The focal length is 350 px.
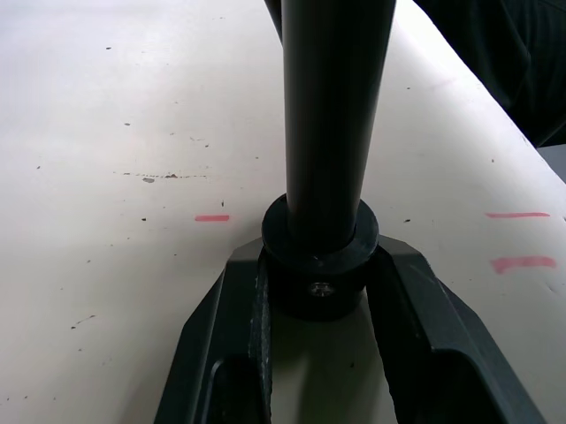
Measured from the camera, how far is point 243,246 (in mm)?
85

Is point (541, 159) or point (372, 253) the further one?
point (541, 159)

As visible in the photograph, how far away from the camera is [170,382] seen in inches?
2.24

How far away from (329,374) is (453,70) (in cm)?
18.2

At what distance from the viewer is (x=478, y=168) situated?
137 millimetres

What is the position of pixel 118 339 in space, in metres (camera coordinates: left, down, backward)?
(0.042, 0.032, -0.089)

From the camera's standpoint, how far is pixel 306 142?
6.2 centimetres

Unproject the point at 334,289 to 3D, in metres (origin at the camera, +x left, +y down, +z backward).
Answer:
(-0.012, 0.017, -0.078)

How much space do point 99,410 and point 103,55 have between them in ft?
0.62

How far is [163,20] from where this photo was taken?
23.0 centimetres

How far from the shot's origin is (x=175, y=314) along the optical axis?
92 mm

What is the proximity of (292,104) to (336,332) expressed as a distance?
0.194 feet

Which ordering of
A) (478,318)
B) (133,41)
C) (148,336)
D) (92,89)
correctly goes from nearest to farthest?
(478,318)
(148,336)
(92,89)
(133,41)

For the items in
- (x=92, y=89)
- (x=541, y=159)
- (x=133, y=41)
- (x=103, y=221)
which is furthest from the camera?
(x=133, y=41)

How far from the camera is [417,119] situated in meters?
0.16

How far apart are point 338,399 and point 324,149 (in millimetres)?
58

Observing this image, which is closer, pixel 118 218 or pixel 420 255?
pixel 420 255

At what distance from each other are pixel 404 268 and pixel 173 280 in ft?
0.21

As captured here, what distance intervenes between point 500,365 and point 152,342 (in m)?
0.08

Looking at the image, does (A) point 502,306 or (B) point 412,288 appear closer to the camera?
(B) point 412,288

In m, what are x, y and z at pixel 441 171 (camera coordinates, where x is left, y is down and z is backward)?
(-0.062, -0.016, -0.135)

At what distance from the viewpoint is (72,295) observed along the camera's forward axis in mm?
97

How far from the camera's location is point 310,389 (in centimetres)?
8.1
